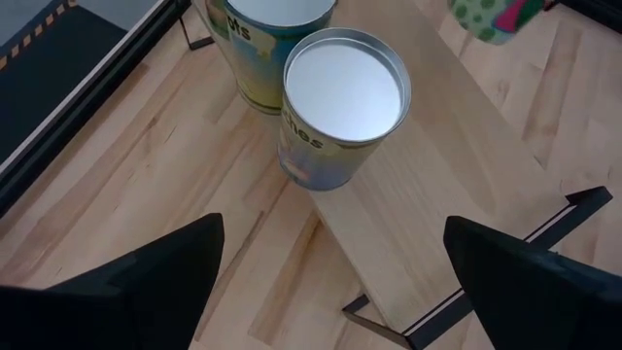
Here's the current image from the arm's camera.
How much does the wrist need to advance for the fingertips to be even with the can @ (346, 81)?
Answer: 76 millimeters
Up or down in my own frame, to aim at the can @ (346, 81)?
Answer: Up
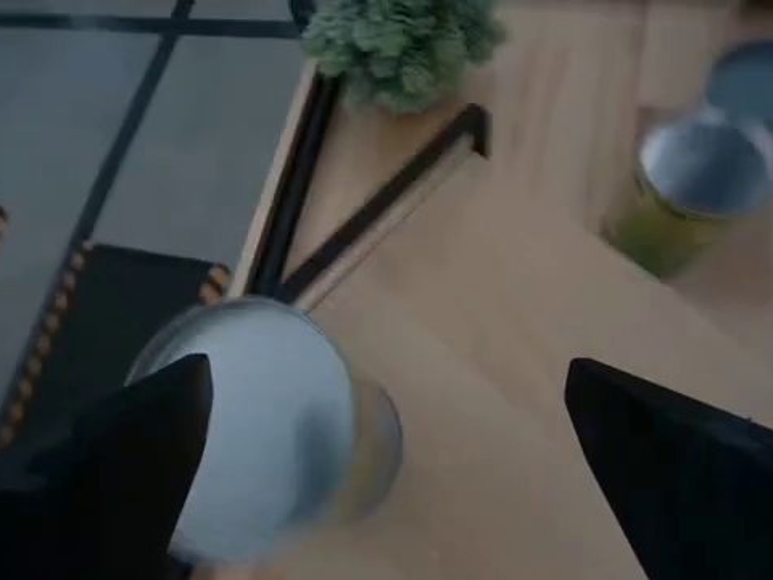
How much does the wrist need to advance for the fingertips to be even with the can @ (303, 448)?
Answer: 13 millimeters
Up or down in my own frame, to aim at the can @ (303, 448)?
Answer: Down
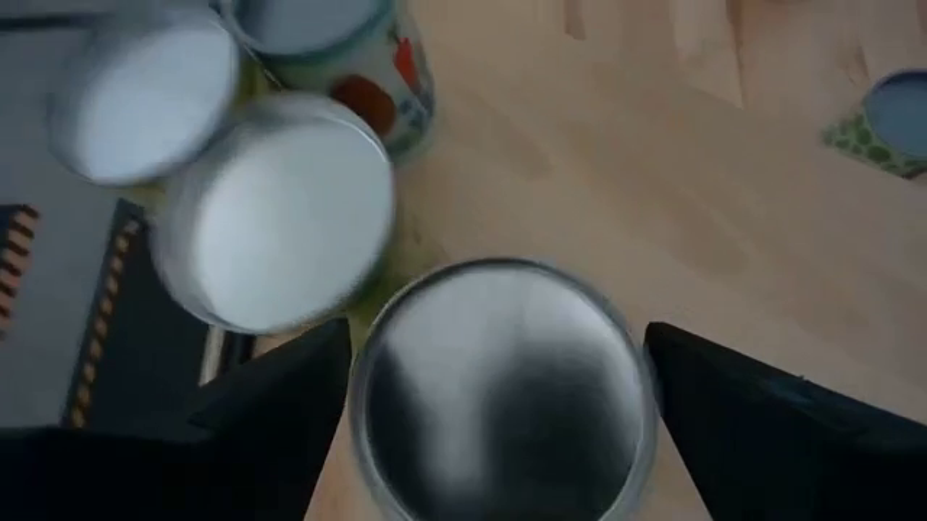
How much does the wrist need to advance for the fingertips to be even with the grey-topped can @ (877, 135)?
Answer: 211 millimeters
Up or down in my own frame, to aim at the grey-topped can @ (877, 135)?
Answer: Up
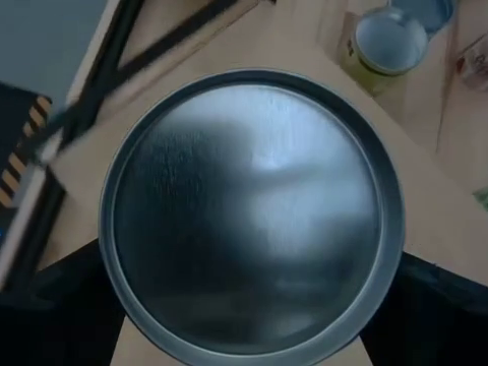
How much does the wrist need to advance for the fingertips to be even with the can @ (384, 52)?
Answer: 221 millimeters
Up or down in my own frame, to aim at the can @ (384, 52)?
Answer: Up
